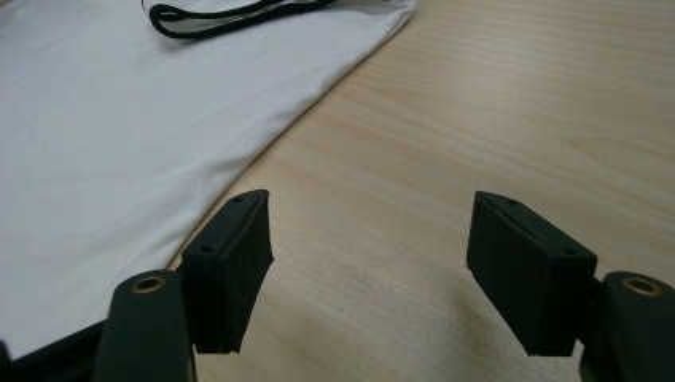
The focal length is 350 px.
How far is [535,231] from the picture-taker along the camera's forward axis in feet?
0.238

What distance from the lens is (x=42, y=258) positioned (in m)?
0.147

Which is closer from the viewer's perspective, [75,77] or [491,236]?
[491,236]

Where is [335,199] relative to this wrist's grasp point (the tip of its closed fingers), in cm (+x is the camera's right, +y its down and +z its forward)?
(-1.0, -0.3, 3.3)

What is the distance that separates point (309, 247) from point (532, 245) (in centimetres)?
8.2

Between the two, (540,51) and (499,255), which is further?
(540,51)

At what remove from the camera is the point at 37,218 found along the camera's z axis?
0.161 meters

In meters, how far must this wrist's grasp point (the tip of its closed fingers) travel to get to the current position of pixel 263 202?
0.035

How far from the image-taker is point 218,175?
0.158 metres

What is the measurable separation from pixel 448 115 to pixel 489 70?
0.040 metres

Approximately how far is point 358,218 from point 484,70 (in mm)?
109

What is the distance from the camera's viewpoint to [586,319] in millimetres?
65

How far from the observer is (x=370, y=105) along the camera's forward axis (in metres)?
0.177

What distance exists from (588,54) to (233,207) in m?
0.195

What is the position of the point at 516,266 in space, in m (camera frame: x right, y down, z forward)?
(0.039, 0.016, 0.075)

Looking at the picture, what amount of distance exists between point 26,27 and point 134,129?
20.0cm

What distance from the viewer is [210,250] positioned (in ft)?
0.225

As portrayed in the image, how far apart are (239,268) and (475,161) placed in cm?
11.3

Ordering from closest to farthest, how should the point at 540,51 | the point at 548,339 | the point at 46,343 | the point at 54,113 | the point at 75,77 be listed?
1. the point at 548,339
2. the point at 46,343
3. the point at 540,51
4. the point at 54,113
5. the point at 75,77

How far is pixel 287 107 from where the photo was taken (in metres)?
0.180

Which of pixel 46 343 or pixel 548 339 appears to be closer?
pixel 548 339

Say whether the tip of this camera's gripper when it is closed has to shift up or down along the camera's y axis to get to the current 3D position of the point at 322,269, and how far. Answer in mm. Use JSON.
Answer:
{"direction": "down", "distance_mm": 23}

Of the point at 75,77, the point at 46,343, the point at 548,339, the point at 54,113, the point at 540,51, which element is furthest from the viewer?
the point at 75,77

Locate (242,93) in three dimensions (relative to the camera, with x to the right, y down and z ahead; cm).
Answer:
(-5.3, -5.5, 19.6)

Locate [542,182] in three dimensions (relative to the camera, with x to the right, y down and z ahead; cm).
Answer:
(8.2, -0.3, 13.7)

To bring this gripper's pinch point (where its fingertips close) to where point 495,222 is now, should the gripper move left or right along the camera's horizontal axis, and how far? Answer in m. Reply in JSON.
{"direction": "right", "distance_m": 0.029}

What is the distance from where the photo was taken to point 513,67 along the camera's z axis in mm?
179
